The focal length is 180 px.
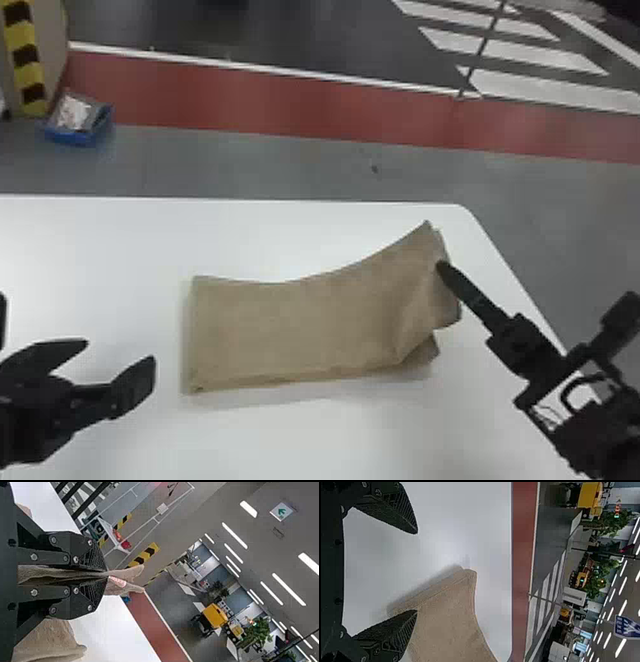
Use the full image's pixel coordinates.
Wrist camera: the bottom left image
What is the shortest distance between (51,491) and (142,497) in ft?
6.440

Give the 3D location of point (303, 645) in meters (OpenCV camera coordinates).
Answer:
(7.186, 3.648, 8.465)

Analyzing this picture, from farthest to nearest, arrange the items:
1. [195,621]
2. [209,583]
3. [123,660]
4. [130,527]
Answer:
[209,583] → [195,621] → [130,527] → [123,660]

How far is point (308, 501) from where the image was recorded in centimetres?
233.4

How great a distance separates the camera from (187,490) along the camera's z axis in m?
2.273

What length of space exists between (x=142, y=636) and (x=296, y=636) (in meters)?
6.473

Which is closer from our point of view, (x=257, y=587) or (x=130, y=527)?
(x=130, y=527)

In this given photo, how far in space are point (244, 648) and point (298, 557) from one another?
547.4 centimetres

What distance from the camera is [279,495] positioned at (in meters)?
2.734

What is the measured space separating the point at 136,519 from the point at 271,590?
23.127 ft

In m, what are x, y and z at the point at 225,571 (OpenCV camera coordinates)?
(4.457, -0.055, 11.825)

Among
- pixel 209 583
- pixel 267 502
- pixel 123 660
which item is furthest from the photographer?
pixel 209 583

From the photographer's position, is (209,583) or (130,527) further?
(209,583)

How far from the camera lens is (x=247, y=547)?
598.6 cm

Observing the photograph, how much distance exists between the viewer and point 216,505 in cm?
237.9

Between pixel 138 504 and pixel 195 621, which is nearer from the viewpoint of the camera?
pixel 138 504

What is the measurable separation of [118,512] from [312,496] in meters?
2.596

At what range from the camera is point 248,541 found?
214.75 inches

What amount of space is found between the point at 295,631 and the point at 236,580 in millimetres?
4343

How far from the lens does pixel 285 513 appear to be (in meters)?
2.623

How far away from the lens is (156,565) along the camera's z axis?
9.095ft

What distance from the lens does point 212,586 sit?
11898mm

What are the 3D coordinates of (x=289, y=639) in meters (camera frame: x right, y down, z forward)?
(3.976, 2.059, 5.207)
